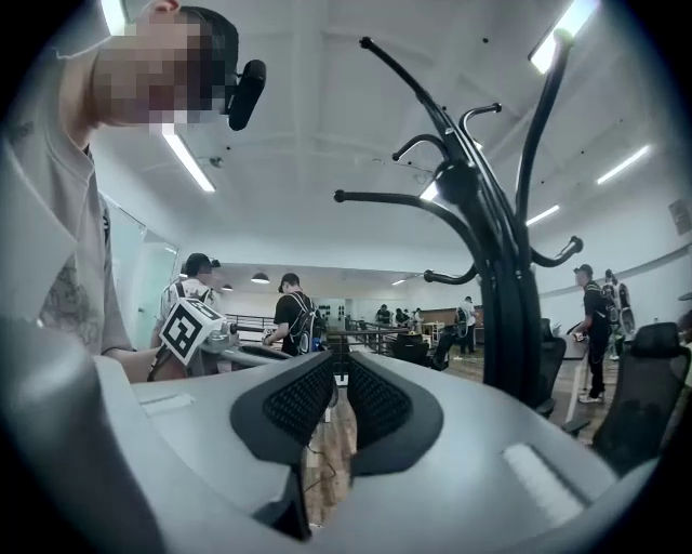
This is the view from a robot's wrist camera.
1. how much farther is point <461, 252> compared to point <424, 355>
(in m) No need to be exact.
~1.6 meters
2. Compare the depth of point <248, 175> and point <353, 133>. Which is farther?
point <248, 175>
3. Does the gap between the lens and point <436, 358> exceed 3.6 meters?
nope
4. Say the depth of point <268, 159>. (in m) No need to be exact.
~2.2 meters
